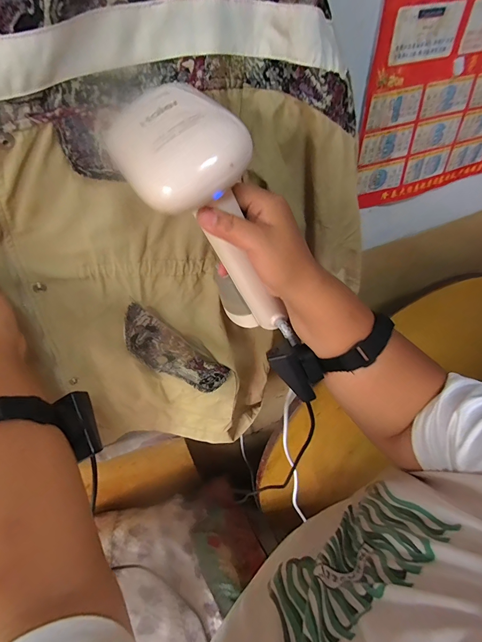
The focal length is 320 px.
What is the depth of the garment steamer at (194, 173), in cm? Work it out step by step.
Endpoints: (108, 128), (286, 318)
True span ≈ 25.9 cm
Span in the image = √((286 − 108)² + (318 − 128)²) = 260 px
Distance = focal length × true span / span in the image = 320 × 25.9 / 260 = 31.9 cm
